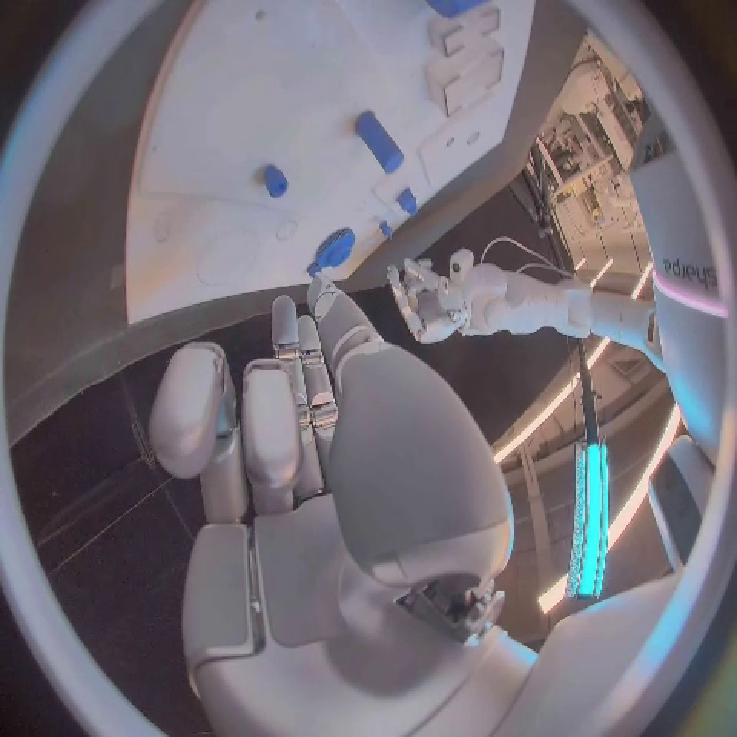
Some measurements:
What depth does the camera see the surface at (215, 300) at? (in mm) 201 mm.
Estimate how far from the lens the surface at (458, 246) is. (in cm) 66.5 cm.
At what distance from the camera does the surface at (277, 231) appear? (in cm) 17.9 cm.
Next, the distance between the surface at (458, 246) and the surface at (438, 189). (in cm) 43.5 cm.
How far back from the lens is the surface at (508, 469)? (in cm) 235.8 cm.
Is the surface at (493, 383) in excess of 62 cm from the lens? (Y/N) Y.
